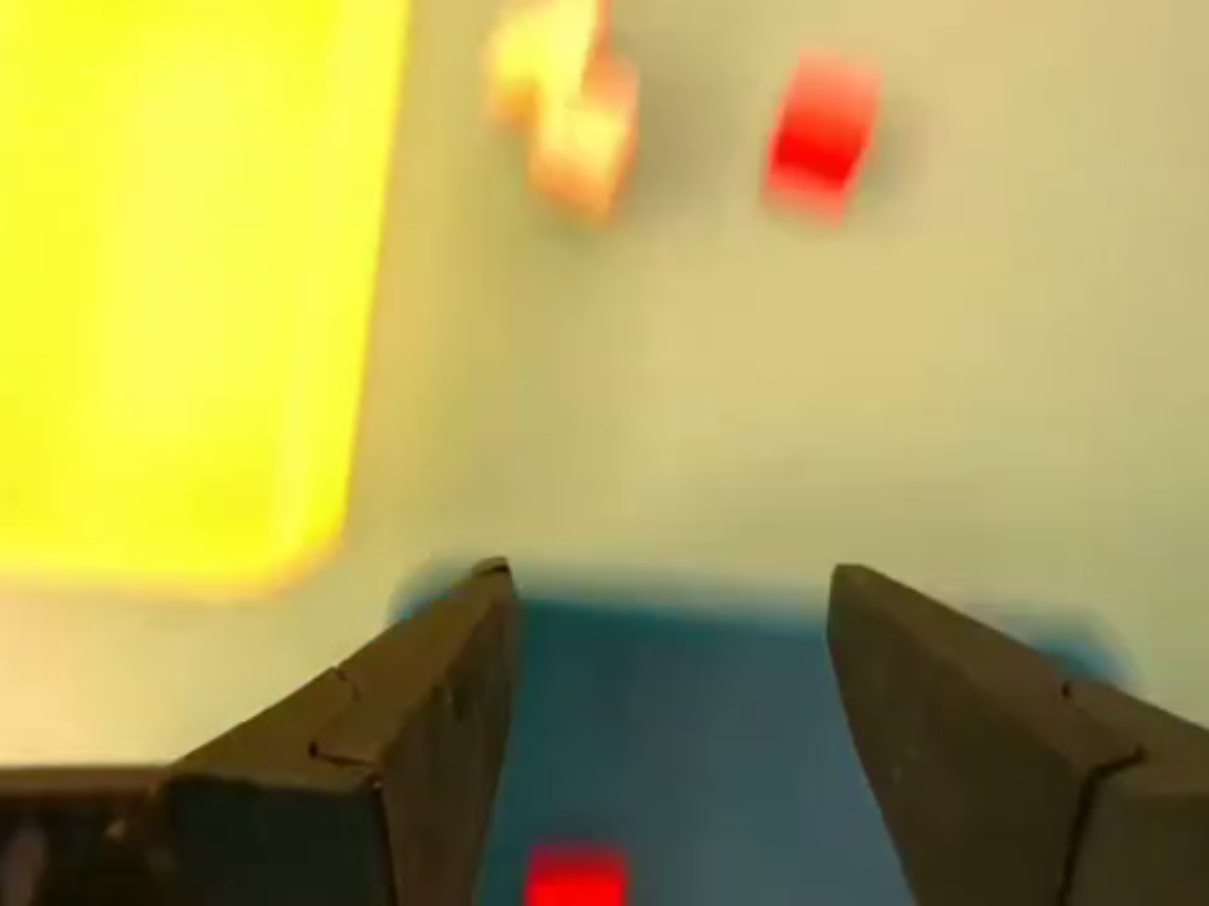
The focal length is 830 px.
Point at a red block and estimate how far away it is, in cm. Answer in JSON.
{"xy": [831, 103], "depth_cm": 27.3}
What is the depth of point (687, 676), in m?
0.269
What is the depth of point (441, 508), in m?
0.283
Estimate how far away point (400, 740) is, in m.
0.062
